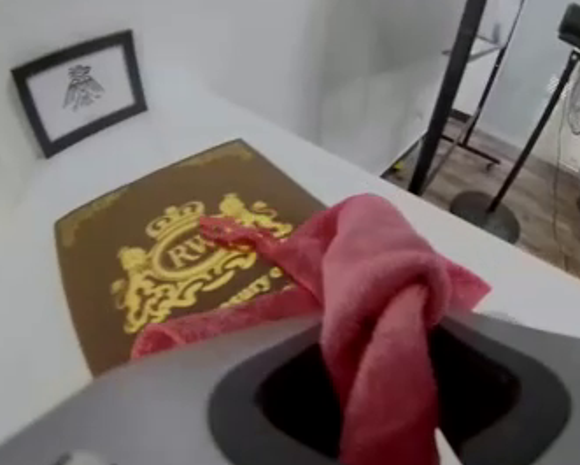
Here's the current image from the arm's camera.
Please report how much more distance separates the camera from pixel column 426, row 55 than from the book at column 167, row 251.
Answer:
Approximately 74.9 cm.
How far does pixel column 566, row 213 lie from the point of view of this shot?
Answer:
Approximately 111.9 cm.
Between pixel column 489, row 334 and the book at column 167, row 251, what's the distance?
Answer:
Approximately 15.2 cm.
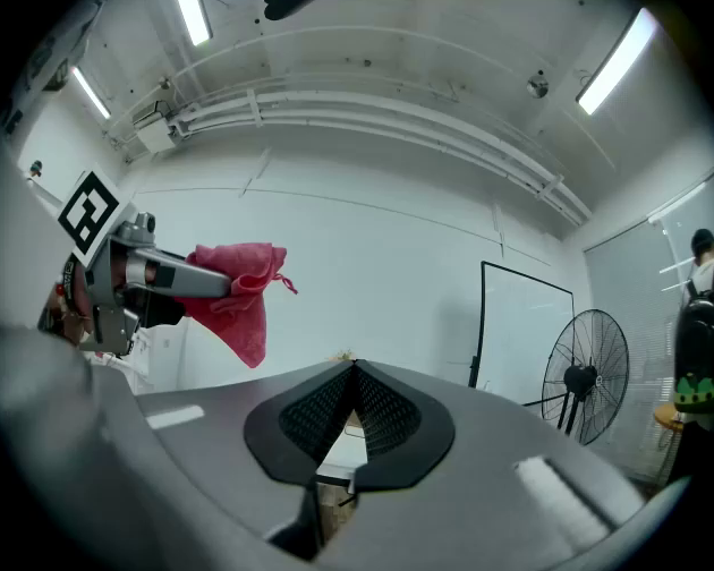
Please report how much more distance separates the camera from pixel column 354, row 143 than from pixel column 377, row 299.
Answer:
Approximately 40.5 cm.
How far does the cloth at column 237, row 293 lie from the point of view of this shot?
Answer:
Approximately 15.9 cm.
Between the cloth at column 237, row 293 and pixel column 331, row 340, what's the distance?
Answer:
Approximately 91.7 cm.
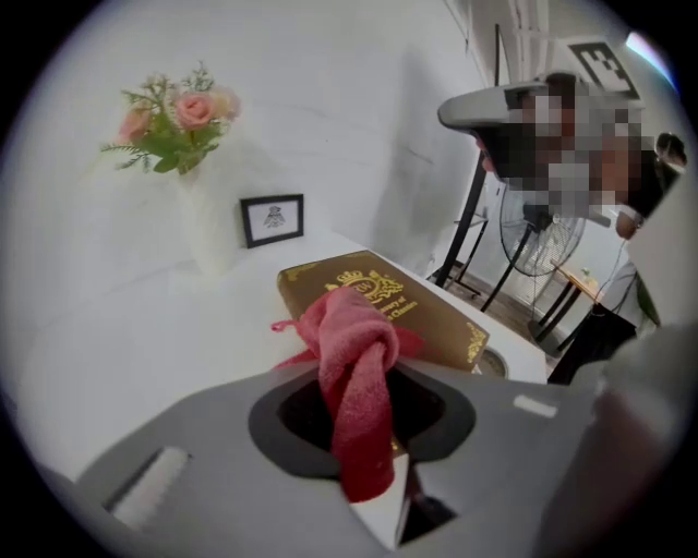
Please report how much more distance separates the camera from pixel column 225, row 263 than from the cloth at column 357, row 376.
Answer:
Approximately 17.0 cm.
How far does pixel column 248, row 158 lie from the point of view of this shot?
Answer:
Approximately 25.0 cm.
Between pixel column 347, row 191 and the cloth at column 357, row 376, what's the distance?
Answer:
Approximately 49.7 cm.
